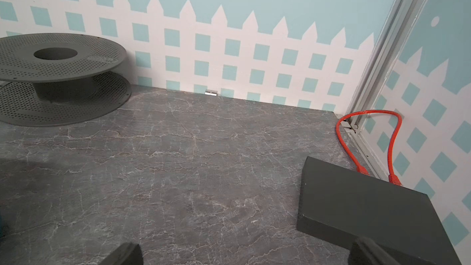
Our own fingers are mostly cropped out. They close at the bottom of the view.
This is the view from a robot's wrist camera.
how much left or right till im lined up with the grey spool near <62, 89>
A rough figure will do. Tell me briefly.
294 mm to the left, more or less.
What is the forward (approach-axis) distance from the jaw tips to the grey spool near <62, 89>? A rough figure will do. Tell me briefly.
281 mm ahead.
